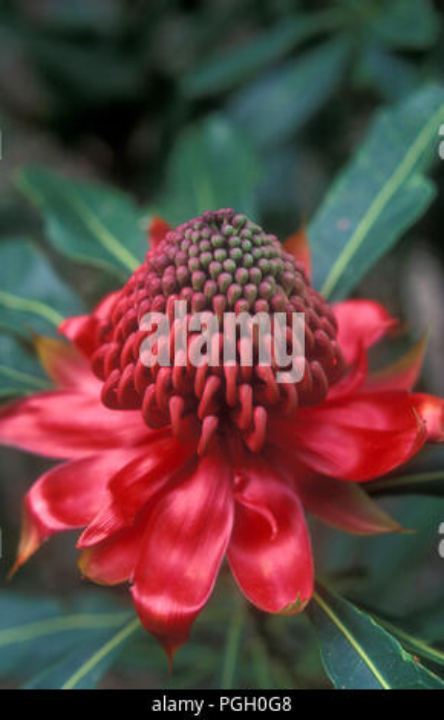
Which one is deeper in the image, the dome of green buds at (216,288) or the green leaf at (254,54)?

the green leaf

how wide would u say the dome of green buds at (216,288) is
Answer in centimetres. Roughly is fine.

about 7 cm

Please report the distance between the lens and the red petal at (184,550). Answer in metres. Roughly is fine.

about 0.33 m

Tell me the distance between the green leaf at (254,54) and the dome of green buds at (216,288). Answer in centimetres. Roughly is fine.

about 24 cm

